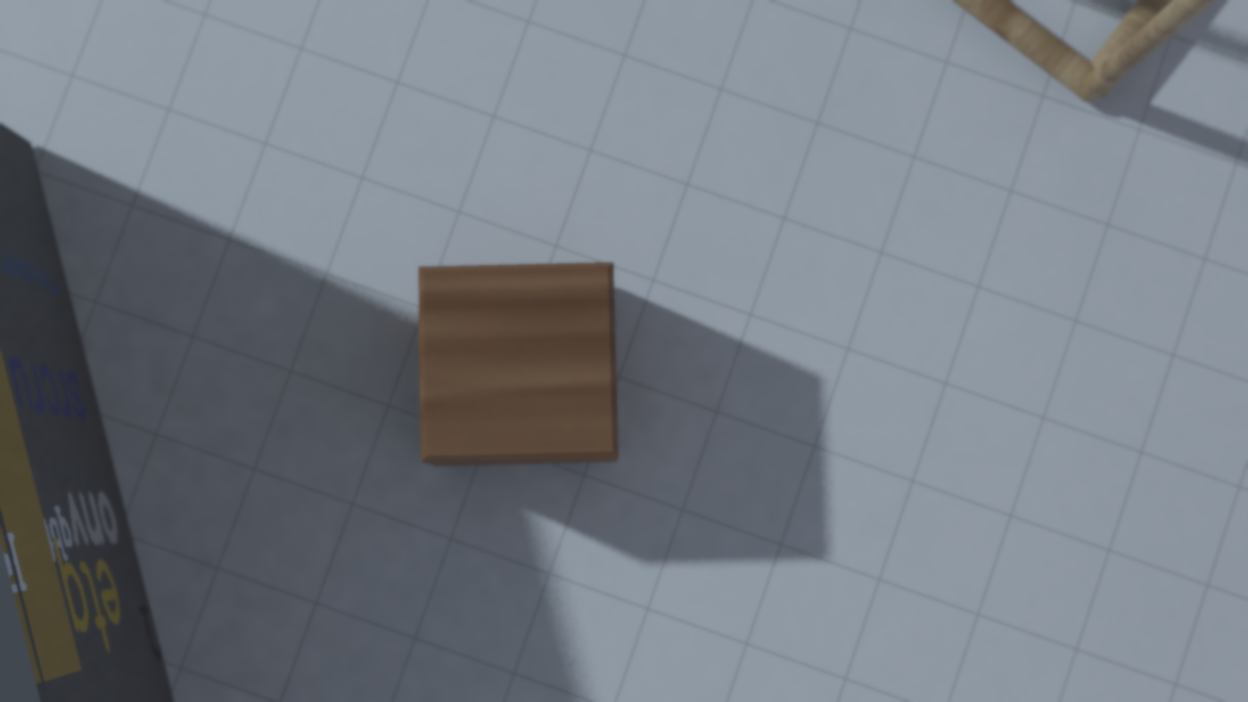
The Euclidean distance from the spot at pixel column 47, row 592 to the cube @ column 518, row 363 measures 0.07 m.
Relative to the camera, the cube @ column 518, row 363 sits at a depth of 0.27 m.
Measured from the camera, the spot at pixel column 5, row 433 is 0.24 m away.
